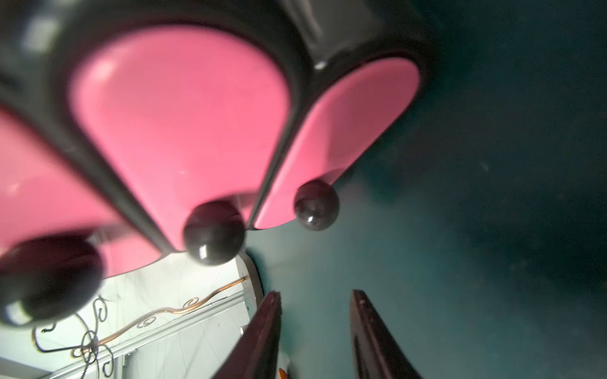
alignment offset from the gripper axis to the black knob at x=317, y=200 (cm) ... 0.4 to the right, 2.6 up
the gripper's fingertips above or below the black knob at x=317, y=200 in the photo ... below
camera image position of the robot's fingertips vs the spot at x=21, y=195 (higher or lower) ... lower
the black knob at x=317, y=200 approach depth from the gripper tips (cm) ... 4.3
